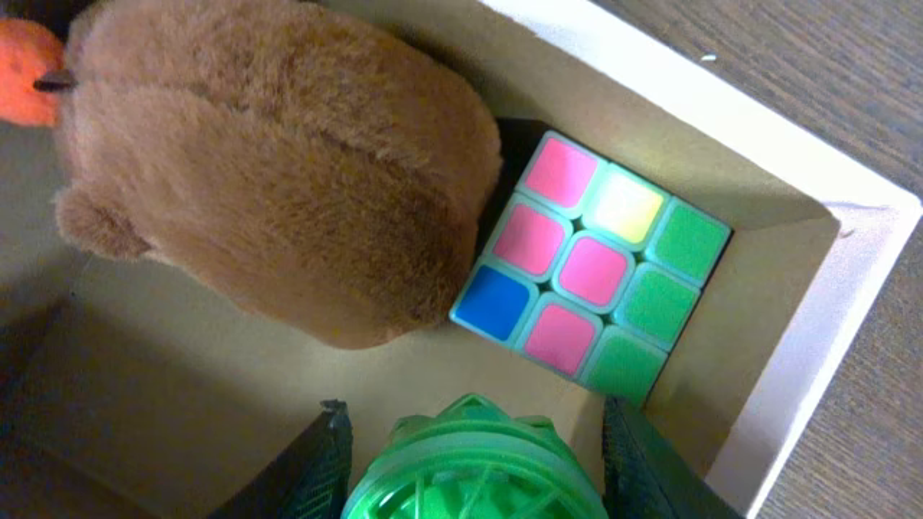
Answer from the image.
Before I pick it up, is the coloured puzzle cube at (594, 267) wider than 2.1 centimetres?

Yes

Which is at a greater distance from the camera, the coloured puzzle cube at (594, 267) or the brown plush toy at (280, 149)?

The coloured puzzle cube

